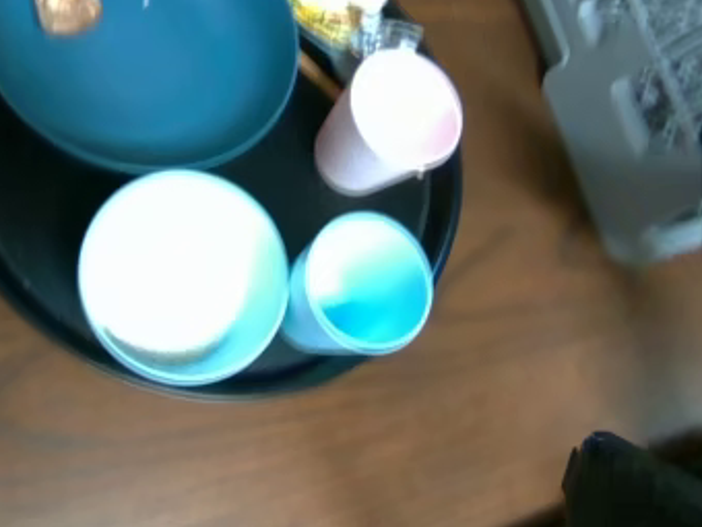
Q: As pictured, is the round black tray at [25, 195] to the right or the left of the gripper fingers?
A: Left.
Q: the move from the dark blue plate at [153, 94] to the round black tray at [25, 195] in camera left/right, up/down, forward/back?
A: 70 mm left; 69 mm down; 44 mm back.
